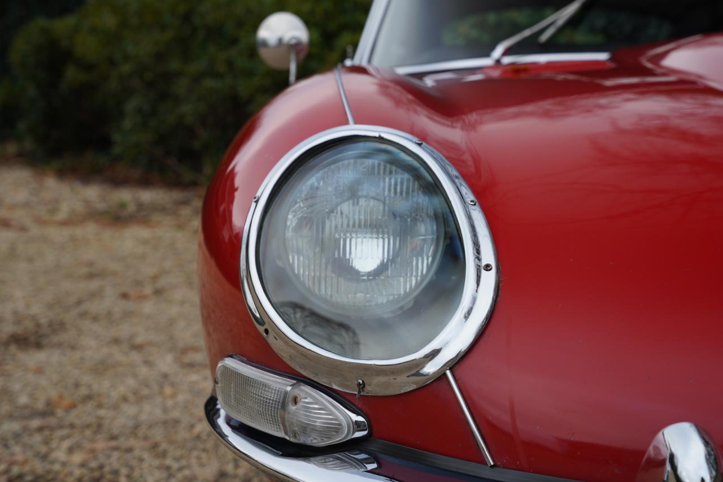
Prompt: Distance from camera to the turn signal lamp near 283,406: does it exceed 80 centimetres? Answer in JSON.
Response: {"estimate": true}

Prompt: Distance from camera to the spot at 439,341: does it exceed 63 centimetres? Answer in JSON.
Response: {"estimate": true}

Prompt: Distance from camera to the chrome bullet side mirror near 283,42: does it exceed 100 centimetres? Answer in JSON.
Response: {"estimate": true}

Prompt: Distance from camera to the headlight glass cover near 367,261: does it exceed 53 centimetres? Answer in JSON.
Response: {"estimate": true}

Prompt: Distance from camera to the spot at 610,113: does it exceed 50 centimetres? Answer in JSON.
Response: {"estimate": true}

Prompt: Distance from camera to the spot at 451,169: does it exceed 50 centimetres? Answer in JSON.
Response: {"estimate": true}

